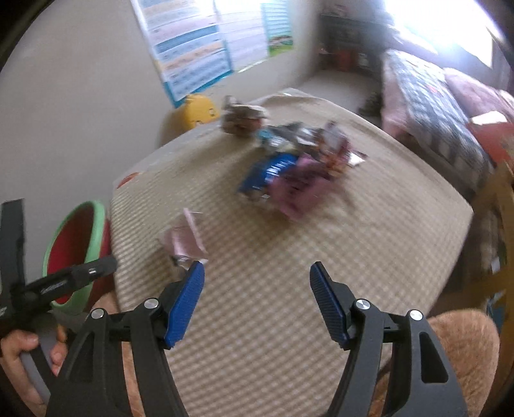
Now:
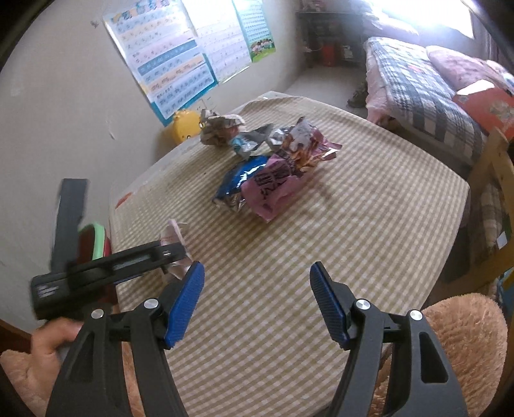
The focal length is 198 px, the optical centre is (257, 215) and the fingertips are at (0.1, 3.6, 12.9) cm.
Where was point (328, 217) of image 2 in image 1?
[349, 224]
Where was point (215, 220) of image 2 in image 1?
[233, 213]
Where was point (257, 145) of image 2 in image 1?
[284, 141]
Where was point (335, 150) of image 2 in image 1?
[361, 159]
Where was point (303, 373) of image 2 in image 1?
[317, 375]
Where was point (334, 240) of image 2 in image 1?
[354, 247]
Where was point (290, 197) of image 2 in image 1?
[314, 199]
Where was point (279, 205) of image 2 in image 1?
[305, 205]
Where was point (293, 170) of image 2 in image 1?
[324, 173]
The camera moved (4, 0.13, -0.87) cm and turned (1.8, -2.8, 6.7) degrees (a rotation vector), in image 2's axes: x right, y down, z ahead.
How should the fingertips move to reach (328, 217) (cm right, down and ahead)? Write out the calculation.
Match in image 1: (349, 224)
Lens distortion: too large to triangulate
Depth by eye: about 23.2 cm
Right of the camera: about 8.7 cm
Down from the camera: about 0.3 cm
Offset = (right, down, depth) - fingertips = (8.7, 0.3, 23.2) - (0.1, 3.6, 12.9) = (8.6, -3.3, 10.3) cm
Between the fingers? no
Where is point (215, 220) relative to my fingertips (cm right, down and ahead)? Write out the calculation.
Match in image 1: (233, 213)
Lens distortion: small
Without the rotation = (233, 213) rotated by (-1.8, 2.8, -6.7) degrees = (243, 221)
Parallax in x = 243 - 215 = 28 px
Pixels from centre = 243 - 257 = -14 px
Depth = (focal length * move right - pixels from centre * move ahead) / parallax = (198 * 4 - (-14) * (-0.87)) / 28 = (792 - 12.18) / 28 = 779.82 / 28 = 27.9 cm
Right of the camera: about -6.1 cm
Down from the camera: about 0.7 cm
Offset = (right, down, depth) - fingertips = (-6.1, 0.7, 27.9) - (0.1, 3.6, 12.9) = (-6.2, -2.9, 15.0) cm
Between the fingers? no
